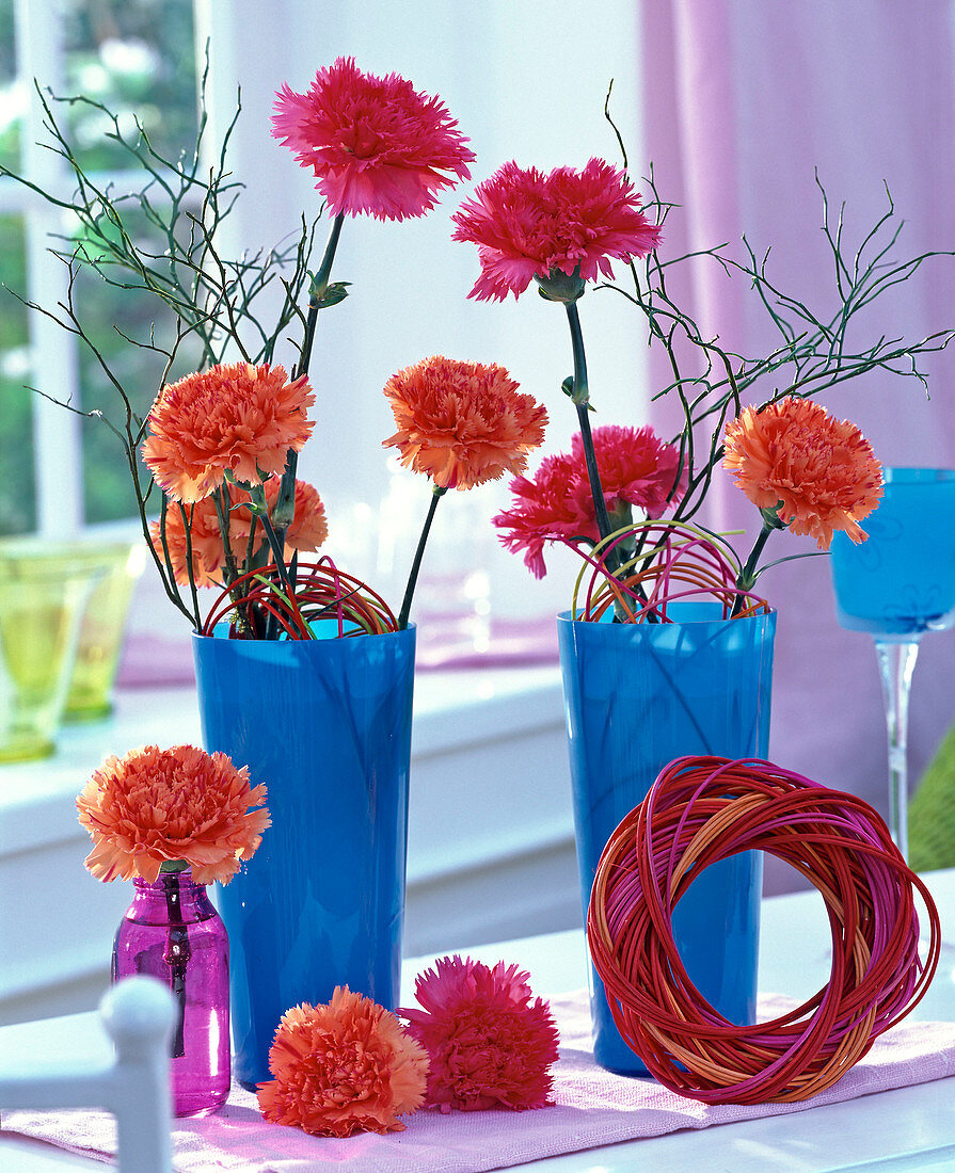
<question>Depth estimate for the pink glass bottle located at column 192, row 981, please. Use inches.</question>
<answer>31.8 inches</answer>
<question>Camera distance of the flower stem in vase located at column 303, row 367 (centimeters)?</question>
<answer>83.3 centimeters</answer>
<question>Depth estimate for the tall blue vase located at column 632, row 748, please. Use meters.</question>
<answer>0.854 meters</answer>
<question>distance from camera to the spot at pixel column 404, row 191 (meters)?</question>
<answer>0.812 meters</answer>
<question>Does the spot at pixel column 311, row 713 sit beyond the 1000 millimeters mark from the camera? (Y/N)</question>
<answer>N</answer>
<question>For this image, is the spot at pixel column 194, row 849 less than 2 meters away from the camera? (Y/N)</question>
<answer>Y</answer>
